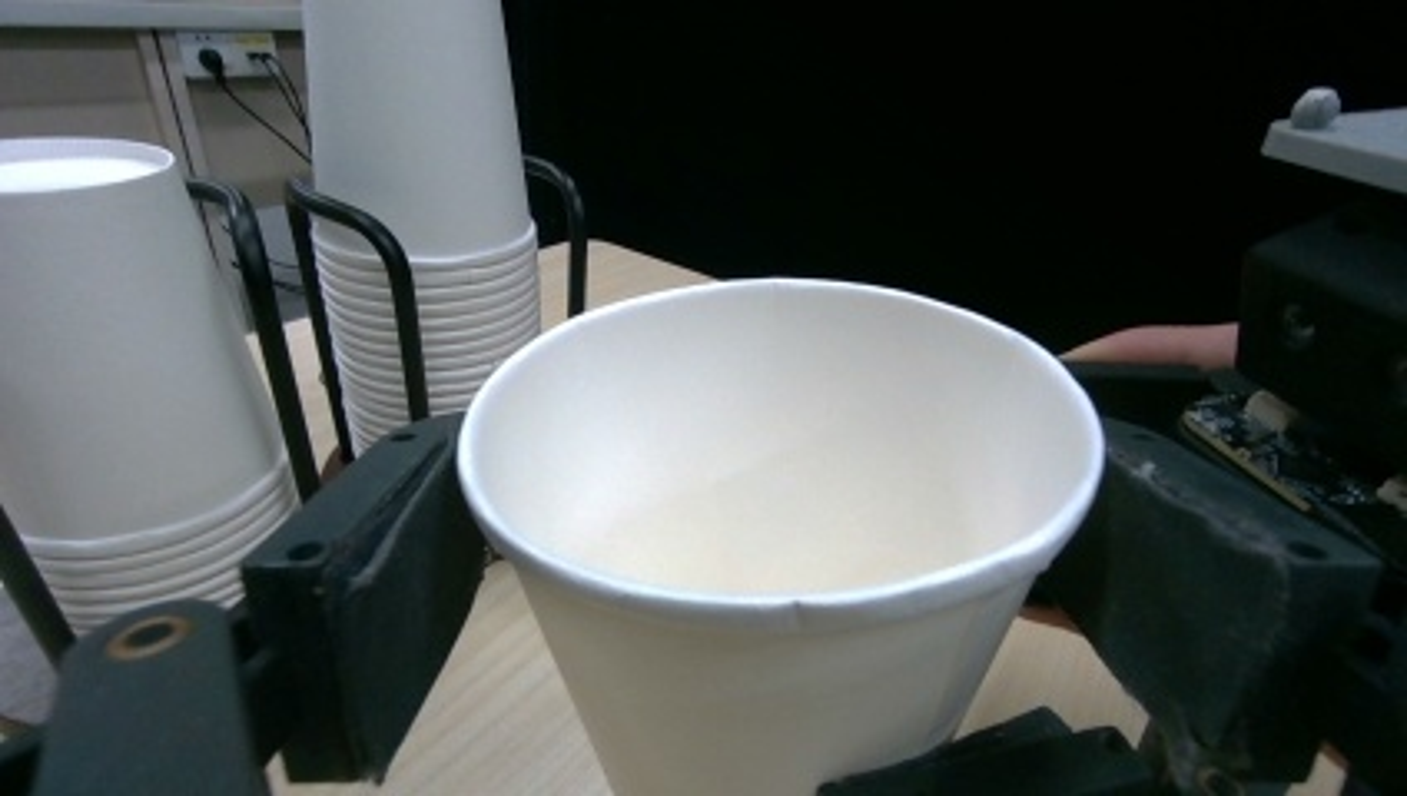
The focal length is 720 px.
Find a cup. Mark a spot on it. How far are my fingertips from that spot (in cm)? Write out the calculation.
Where the fingertips would meet: pixel (765, 446), depth ≈ 11.4 cm
Cup: pixel (784, 459), depth ≈ 11.8 cm
Forward = object depth − fingertip depth = 11.8 − 11.4 = 0.4 cm
Right of the fingertips ≈ 0.4 cm
Down from the fingertips ≈ 0.2 cm
Straight-line distance = √(forward² + right² + down²) = √(0.4² + 0.4² + 0.2²) = 0.6 cm
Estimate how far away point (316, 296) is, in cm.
25.1
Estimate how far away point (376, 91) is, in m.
0.204
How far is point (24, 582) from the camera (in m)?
0.166
